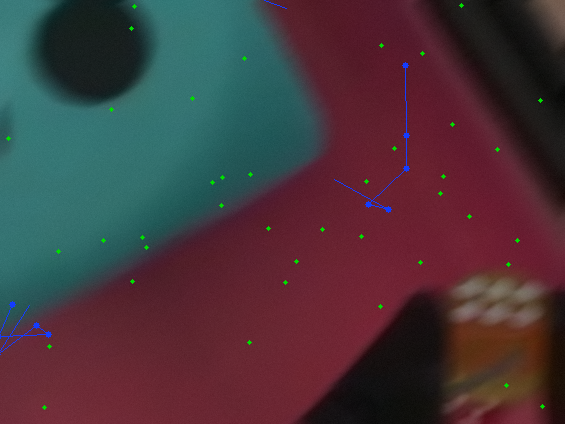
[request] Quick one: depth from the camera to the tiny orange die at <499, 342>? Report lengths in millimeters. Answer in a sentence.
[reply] The tiny orange die at <499, 342> has a depth from the camera of 99 millimeters.
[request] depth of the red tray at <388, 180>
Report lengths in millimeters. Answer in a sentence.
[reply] From the viewpoint of this photo, the red tray at <388, 180> is 195 millimeters away.
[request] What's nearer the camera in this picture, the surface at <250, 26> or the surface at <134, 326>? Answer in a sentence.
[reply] Of the surface at <250, 26> and the surface at <134, 326>, the one in front from the camera's view is the surface at <250, 26>.
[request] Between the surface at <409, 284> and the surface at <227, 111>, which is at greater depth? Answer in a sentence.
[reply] Measured from the camera, the farther of the surface at <409, 284> and the surface at <227, 111> is the surface at <409, 284>.
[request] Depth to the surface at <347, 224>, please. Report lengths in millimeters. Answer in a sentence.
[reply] Looking through the camera, the surface at <347, 224> is about 196 millimeters away.
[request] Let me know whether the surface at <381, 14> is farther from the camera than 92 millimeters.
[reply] Yes
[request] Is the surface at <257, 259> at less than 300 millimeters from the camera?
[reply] Yes
